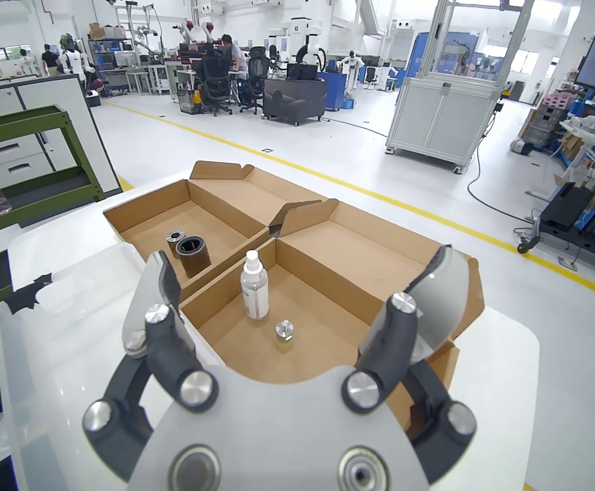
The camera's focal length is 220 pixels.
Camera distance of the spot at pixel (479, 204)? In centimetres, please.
169.8
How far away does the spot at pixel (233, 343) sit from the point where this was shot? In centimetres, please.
34.0
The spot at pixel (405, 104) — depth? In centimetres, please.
201.1
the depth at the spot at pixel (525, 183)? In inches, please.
80.9
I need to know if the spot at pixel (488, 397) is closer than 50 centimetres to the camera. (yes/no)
yes
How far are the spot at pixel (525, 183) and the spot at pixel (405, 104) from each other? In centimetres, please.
149.7
